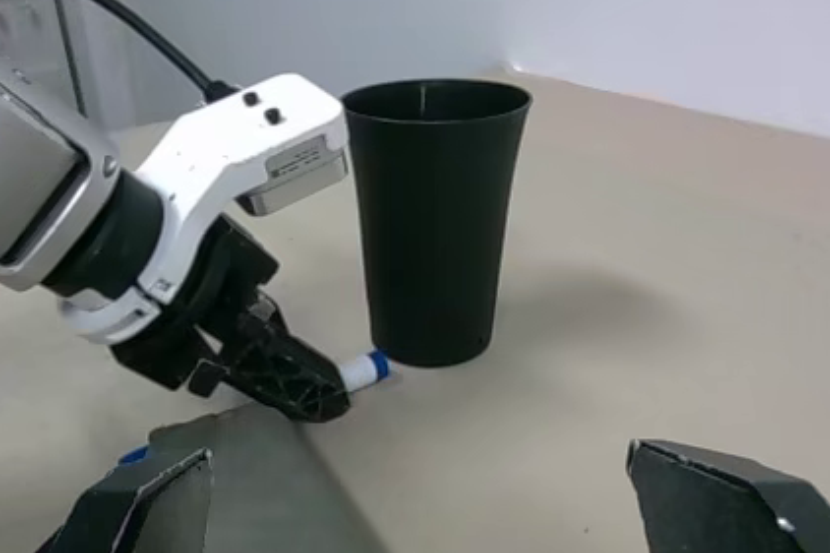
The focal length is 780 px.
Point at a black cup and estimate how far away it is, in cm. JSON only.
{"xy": [412, 203], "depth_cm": 30.3}
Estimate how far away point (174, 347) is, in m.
0.27
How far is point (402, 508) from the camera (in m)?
0.27
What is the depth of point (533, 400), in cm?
32.3
